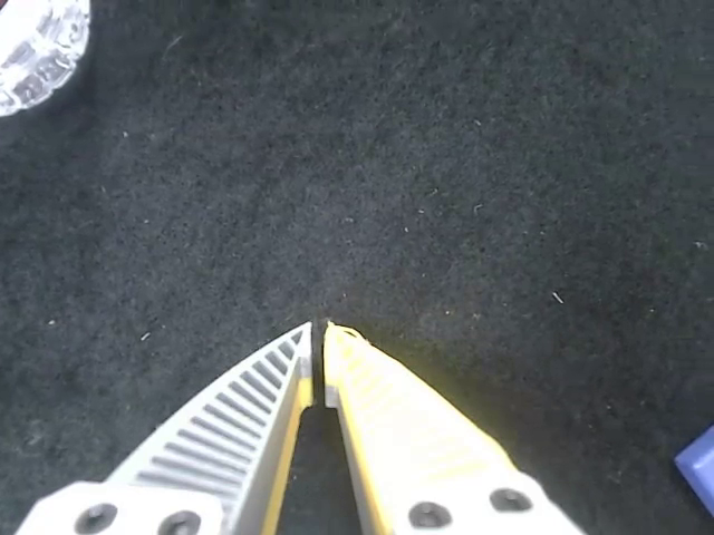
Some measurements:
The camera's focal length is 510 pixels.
From where the picture was taken, point (225, 97) is about 14.5 cm away.
As the crow flies, point (59, 422) to point (412, 112) is 12.7 cm.
In the real scene, point (314, 387) and point (702, 196) are separated by 12.4 cm, point to point.
A straight line from point (602, 215) to point (225, 97) would be 11.3 cm long.
Comparing point (393, 395) and point (314, 387), the smaller distance from the camera belongs to point (393, 395).
The depth of point (602, 215) is 14.5 cm.
